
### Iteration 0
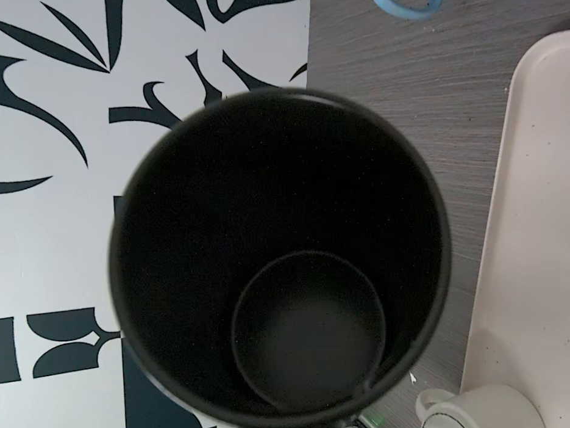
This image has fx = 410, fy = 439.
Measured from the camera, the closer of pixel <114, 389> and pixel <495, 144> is pixel <495, 144>.
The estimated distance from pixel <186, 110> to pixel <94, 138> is 13.8 cm.

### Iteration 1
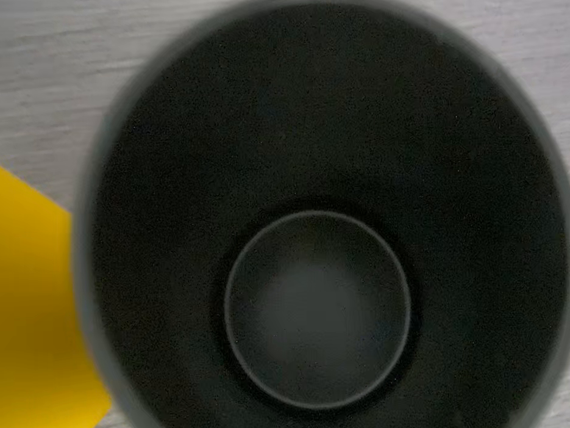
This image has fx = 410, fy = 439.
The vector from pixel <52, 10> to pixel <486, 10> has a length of 19.5 cm.
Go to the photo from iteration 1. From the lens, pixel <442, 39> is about 7.4 cm away.
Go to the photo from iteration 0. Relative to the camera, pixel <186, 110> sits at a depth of 70.8 cm.
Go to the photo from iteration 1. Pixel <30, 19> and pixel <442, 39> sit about 19.1 cm from each other.
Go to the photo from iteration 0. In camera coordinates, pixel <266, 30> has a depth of 74.5 cm.
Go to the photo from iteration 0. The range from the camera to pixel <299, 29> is 76.8 cm.
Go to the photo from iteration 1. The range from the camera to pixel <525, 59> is 19.0 cm.
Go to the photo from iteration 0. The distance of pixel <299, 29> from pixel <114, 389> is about 66.1 cm.
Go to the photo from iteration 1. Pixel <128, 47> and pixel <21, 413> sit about 14.9 cm from each other.
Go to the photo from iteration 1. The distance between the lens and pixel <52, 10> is 20.3 cm.
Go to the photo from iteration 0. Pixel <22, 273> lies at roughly 63.7 cm from the camera.
